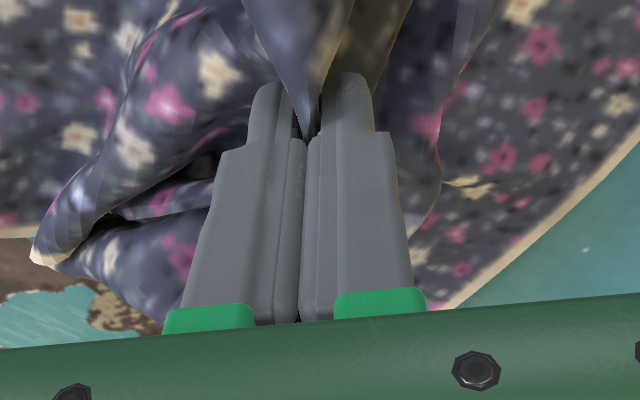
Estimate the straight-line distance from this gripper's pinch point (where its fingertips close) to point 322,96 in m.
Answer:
0.018

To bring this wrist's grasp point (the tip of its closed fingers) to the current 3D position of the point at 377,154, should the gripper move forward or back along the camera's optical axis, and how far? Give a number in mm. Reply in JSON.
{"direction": "back", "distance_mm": 41}

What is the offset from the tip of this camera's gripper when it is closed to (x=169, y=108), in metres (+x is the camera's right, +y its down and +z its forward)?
(-0.042, -0.007, 0.018)

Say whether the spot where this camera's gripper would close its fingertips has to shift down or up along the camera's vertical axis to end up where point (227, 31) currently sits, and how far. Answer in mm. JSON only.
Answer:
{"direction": "up", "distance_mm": 24}

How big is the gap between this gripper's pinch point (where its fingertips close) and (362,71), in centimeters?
1.9

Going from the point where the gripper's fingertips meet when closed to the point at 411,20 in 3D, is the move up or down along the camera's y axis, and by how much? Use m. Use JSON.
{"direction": "up", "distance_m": 0.034}

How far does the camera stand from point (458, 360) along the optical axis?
0.203 feet

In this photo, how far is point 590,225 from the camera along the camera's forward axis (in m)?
0.281

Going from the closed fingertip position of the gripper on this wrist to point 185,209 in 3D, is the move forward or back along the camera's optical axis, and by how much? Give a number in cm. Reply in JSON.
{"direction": "forward", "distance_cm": 3.4}

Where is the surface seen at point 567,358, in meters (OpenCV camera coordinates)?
(0.025, 0.016, 0.060)

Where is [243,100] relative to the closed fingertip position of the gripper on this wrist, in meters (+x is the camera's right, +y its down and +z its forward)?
(-0.021, -0.009, 0.015)

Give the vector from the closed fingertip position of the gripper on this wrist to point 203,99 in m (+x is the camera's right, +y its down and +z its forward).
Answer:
(-0.032, -0.009, 0.013)

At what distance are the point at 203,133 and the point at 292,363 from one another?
0.130 m

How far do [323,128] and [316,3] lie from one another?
25 mm

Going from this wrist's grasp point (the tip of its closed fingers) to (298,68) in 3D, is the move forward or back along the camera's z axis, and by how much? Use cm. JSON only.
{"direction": "back", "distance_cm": 3.6}

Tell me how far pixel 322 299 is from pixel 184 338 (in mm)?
23

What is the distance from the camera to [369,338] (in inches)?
2.59

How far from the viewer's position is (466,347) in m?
0.063

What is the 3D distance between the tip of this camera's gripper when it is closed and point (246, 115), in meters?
0.038

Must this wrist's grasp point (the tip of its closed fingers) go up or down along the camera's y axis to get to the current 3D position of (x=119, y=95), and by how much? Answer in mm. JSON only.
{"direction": "up", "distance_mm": 20}
